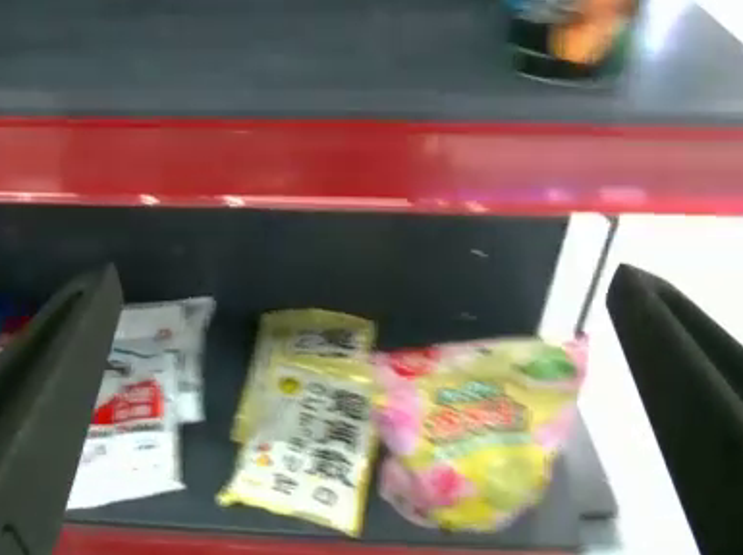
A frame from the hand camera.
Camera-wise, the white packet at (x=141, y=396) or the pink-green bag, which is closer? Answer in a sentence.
Comparing how far the white packet at (x=141, y=396) and the pink-green bag are from the camera, the nearer is the pink-green bag.
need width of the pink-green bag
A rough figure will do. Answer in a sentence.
The true width of the pink-green bag is 155mm.
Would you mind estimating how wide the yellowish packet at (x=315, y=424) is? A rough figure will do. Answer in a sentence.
A grasp on the yellowish packet at (x=315, y=424) requires a jaw opening of about 119mm.
